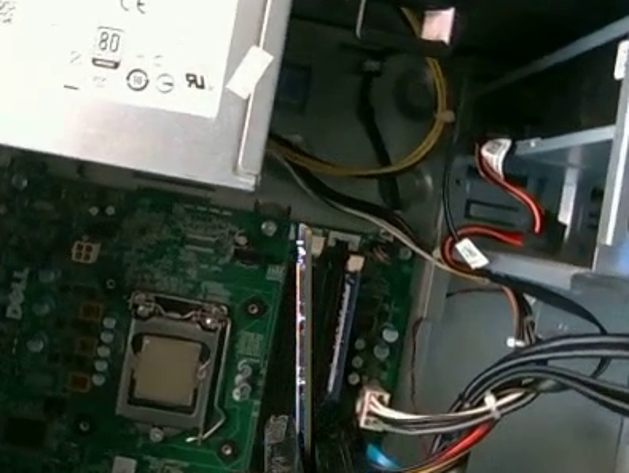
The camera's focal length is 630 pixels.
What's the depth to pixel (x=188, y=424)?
0.328 meters
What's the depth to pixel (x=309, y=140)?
0.342 meters
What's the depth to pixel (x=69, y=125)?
0.181 meters
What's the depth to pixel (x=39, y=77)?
0.179 meters
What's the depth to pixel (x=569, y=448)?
0.381 meters
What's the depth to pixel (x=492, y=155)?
0.283 meters
